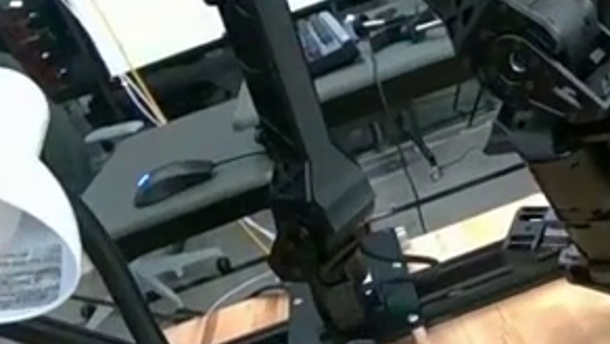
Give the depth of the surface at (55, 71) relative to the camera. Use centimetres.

345.0 centimetres

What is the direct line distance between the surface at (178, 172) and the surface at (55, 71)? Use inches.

102.8 inches

